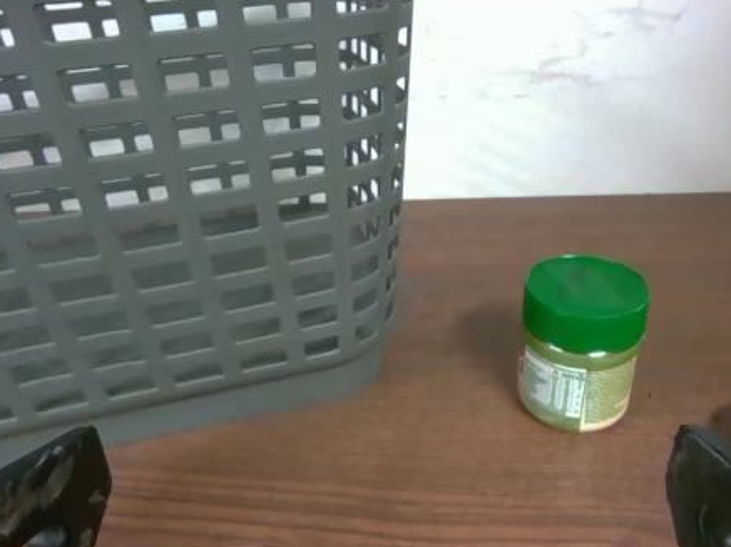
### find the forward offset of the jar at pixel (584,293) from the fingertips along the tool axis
Close to 188mm.

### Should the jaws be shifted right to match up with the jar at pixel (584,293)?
yes

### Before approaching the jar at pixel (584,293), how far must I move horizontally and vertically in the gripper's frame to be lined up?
Shift 103mm right and 69mm down.

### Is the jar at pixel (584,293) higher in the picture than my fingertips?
Yes.

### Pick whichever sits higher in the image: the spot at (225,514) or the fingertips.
In the image, the fingertips appear higher than the spot at (225,514).

